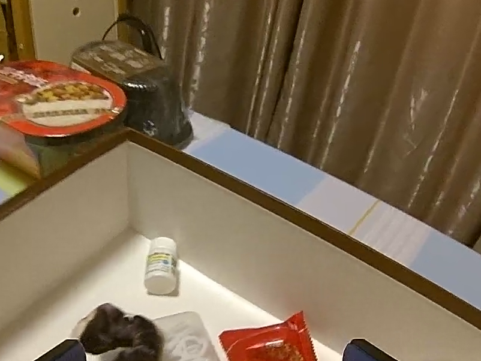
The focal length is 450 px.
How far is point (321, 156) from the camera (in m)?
1.52
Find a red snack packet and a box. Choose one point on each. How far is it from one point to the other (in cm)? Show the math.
Red snack packet: at (283, 345), depth ≈ 33.2 cm
Box: at (63, 247), depth ≈ 36.4 cm
Gap in the image plane ≈ 19.4 cm
Depth gap = 36.4 - 33.2 = 3.2 cm
Distance = sqrt(gap in the image plane^2 + depth gap^2) = sqrt(19.4^2 + 3.2^2) = 19.7 cm
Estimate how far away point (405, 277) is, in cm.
28.3
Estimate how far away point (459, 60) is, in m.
1.06
